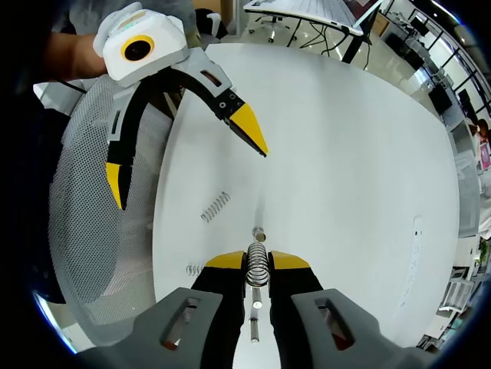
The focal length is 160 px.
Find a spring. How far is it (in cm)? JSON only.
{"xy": [215, 207], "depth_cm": 24.0}
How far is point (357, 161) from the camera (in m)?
0.266
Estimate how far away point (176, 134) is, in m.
0.266
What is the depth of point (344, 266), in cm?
22.4
